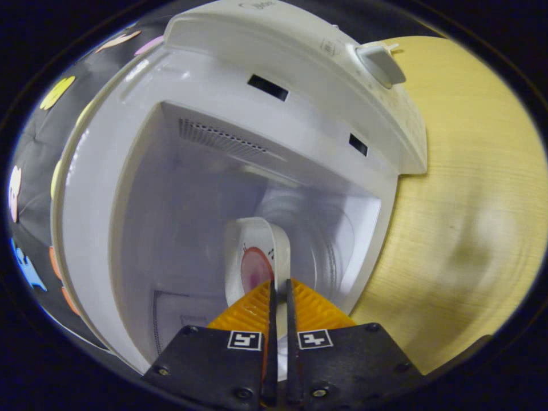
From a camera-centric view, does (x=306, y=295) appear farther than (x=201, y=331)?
Yes

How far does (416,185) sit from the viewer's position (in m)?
0.15

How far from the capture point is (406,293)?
12.8cm

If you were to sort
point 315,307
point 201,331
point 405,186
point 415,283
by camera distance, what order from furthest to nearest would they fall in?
point 405,186 > point 415,283 > point 315,307 > point 201,331

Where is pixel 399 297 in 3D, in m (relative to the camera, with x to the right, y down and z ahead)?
(0.131, 0.106, 0.133)

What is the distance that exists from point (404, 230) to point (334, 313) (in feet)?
0.44

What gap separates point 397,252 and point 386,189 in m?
0.08

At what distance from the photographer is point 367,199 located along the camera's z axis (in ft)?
0.51

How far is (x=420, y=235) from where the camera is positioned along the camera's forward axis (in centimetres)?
13.9

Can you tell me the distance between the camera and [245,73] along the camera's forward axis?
7.2 centimetres

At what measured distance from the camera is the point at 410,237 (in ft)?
0.49

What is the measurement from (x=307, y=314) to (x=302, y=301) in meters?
0.02

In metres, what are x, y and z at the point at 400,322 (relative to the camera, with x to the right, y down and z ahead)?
(0.132, 0.136, 0.116)

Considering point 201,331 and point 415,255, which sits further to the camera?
point 415,255

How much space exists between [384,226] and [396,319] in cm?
11.7

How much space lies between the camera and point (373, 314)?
14.7 cm

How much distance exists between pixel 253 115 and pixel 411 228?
7.34 inches

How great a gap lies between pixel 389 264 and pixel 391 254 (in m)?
0.01

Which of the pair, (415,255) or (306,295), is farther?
(415,255)

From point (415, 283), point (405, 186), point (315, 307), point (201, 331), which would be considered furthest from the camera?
point (405, 186)

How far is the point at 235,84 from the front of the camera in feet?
0.24

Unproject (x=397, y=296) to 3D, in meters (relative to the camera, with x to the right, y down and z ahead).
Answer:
(0.129, 0.107, 0.136)

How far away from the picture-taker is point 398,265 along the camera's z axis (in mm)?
150
